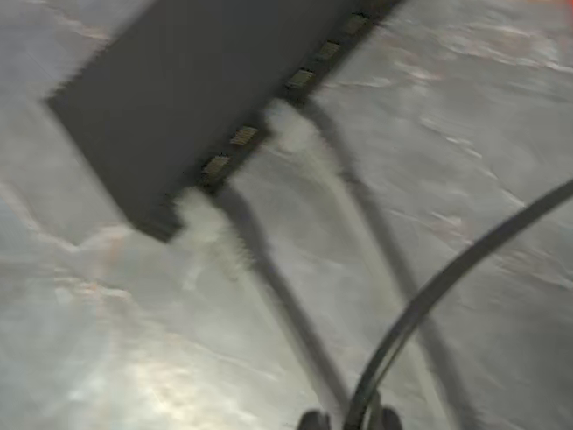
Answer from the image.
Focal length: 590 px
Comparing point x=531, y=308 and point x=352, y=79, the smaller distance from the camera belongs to point x=531, y=308.
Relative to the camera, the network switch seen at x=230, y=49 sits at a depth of 21.5 centimeters.
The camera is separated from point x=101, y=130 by 22.3 centimeters.
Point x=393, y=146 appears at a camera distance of 21.6 centimeters.
